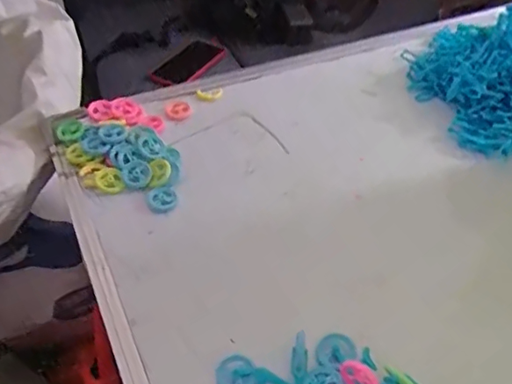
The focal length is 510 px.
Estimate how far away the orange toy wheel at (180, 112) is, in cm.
58.2
